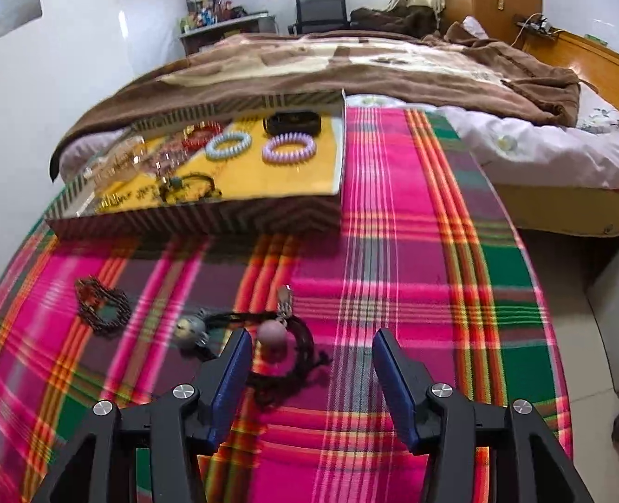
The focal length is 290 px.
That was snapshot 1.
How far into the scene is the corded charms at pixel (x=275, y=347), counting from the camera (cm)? around 13.9 centimeters
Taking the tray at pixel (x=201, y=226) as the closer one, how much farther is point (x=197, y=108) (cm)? around 14.9 centimeters
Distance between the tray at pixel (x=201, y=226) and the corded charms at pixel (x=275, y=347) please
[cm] around 11.3 centimeters
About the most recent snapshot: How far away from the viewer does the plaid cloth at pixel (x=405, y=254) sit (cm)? around 18.0 centimeters
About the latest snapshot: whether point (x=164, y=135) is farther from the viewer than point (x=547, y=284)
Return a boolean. false
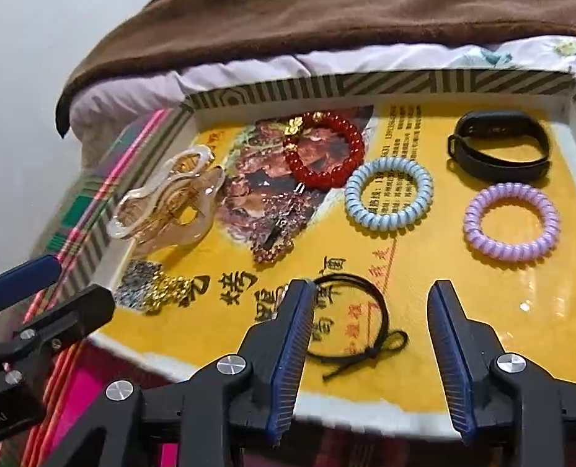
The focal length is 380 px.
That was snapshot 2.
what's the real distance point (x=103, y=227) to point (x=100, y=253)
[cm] around 1.9 centimeters
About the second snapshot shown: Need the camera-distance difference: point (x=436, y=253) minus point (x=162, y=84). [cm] around -35.4 centimeters
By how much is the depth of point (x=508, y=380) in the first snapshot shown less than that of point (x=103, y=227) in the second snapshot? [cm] 14.8 centimeters
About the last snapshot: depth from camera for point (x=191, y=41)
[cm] around 57.3 centimeters
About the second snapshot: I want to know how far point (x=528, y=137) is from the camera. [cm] around 21.0 centimeters
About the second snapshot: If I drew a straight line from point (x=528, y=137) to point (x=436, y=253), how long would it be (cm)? around 11.1 centimeters
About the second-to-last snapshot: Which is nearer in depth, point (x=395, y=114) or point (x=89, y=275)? point (x=89, y=275)
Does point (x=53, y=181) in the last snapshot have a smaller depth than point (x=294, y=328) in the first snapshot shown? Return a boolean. false
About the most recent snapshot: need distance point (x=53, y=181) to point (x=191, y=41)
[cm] around 96.9 centimeters
